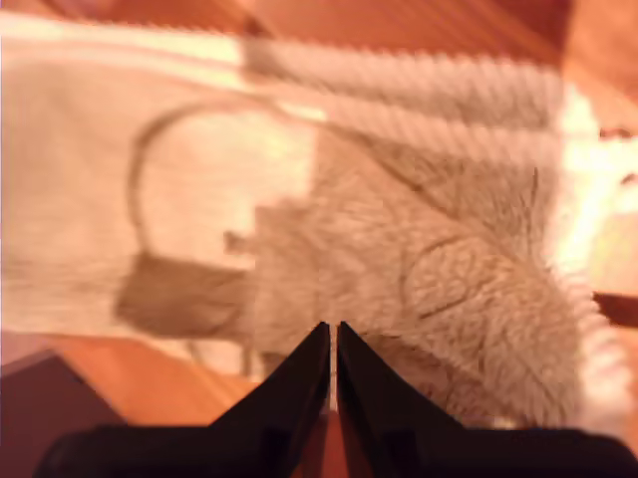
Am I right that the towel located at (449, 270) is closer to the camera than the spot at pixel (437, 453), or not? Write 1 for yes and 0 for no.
0

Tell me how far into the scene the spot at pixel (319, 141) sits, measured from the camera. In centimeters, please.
16.6 cm from the camera.

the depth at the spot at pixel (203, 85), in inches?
6.9 in.

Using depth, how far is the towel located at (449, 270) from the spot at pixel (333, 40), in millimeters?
Roughly 90 mm.

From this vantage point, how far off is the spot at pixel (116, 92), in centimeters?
18.9 cm.

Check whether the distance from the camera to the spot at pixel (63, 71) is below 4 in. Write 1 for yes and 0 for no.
0

